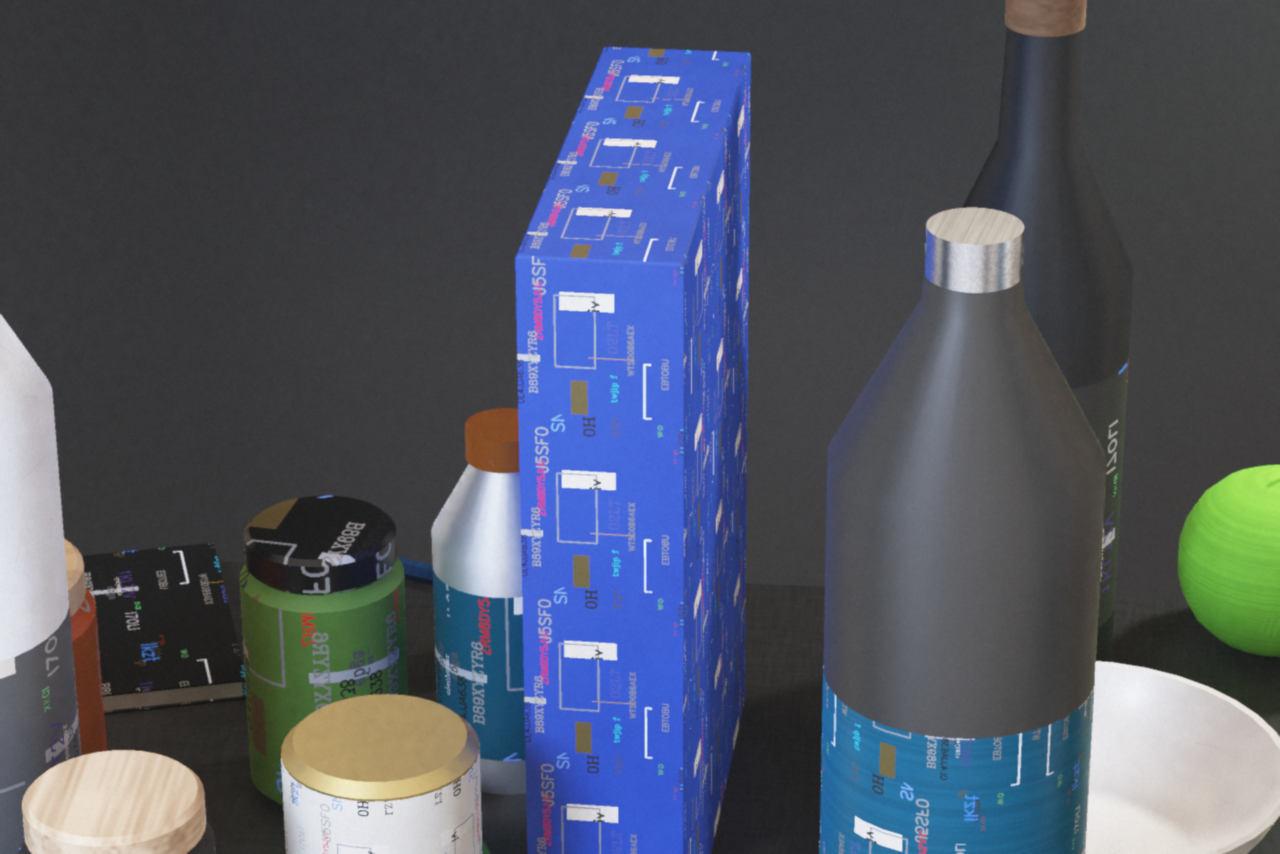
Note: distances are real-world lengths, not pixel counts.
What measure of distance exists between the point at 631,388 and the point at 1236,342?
2.330ft

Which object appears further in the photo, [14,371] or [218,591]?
[218,591]

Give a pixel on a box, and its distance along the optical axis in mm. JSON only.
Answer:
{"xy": [636, 458], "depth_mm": 1236}

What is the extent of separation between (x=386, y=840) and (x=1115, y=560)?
1.261ft

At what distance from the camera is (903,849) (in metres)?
1.19

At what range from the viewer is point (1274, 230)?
1.84 m

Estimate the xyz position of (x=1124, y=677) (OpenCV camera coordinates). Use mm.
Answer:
(188, 97, 1446)

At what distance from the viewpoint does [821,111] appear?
1.84m

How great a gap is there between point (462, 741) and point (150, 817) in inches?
4.52

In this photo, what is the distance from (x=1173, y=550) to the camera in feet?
6.30

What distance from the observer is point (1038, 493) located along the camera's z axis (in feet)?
3.75

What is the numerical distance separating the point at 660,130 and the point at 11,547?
0.906ft

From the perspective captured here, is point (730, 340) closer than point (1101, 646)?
Yes

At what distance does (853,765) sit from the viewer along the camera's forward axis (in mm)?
1196

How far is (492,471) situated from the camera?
139.7 centimetres

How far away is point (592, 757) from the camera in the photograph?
4.226 ft

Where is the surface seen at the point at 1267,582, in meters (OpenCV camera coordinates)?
(0.252, 0.062, 1.494)

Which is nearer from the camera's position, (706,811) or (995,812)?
(995,812)
